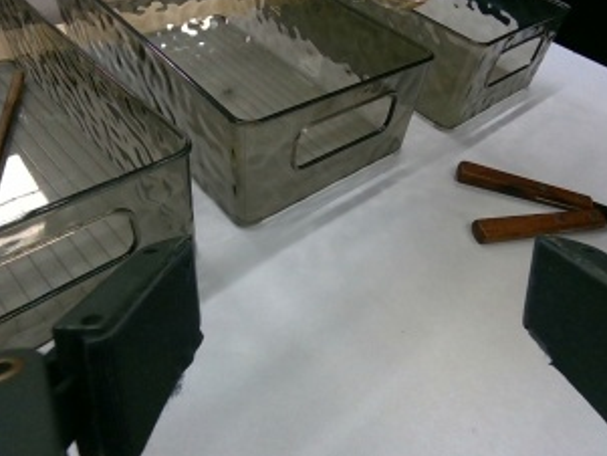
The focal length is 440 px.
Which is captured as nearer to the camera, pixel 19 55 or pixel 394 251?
pixel 394 251

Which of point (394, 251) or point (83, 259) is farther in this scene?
point (394, 251)

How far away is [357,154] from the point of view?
29.3cm

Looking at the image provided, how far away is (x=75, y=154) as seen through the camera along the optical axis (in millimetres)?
290

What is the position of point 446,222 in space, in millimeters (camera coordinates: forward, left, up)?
(286, -95, 3)

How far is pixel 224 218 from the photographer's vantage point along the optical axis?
27.0cm

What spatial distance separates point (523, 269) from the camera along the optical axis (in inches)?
10.42

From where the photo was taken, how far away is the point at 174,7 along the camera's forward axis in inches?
16.45

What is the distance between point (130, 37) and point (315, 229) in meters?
0.160

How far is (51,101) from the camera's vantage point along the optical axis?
0.324 metres

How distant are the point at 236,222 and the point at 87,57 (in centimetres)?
11.8

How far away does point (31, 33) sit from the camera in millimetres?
289

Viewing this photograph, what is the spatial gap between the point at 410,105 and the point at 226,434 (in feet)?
0.754

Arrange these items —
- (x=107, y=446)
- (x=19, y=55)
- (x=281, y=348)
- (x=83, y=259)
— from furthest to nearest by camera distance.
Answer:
(x=19, y=55)
(x=83, y=259)
(x=281, y=348)
(x=107, y=446)

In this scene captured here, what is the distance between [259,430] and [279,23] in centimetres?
33.5

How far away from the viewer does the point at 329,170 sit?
0.930 feet

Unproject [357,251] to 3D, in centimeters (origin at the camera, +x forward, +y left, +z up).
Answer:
(26.3, -3.3, -1.4)

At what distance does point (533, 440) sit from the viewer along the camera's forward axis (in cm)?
19.5

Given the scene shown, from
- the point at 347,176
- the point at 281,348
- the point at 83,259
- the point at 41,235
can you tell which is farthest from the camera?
the point at 347,176

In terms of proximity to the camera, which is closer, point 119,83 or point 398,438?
point 398,438

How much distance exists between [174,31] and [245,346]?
1.096ft

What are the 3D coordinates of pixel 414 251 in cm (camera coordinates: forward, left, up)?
(26.7, -6.9, -1.4)

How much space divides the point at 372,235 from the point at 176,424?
0.494 feet
